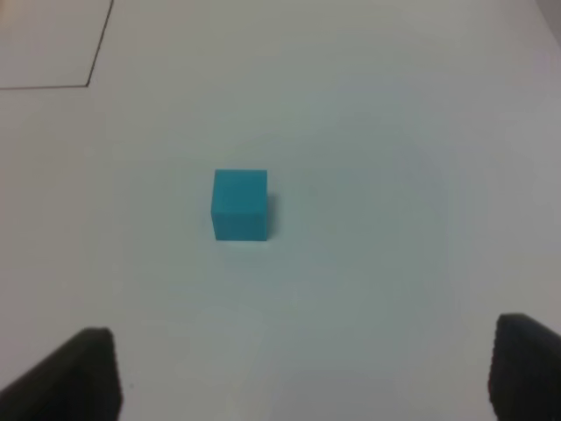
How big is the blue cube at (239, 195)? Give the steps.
Real size ~ 5.2 cm
Edges: (239, 169), (239, 240)
Size in the image = 240 - 169 = 71 px
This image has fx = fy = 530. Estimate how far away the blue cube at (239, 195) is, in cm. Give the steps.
Distance = focal length * real size / size in the image = 530 * 5.2 / 71 = 38.8 cm
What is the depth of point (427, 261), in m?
0.374
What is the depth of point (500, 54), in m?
0.526
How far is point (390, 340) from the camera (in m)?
0.336
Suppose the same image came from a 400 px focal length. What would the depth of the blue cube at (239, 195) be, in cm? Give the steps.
Distance = focal length * real size / size in the image = 400 * 5.2 / 71 = 29.3 cm
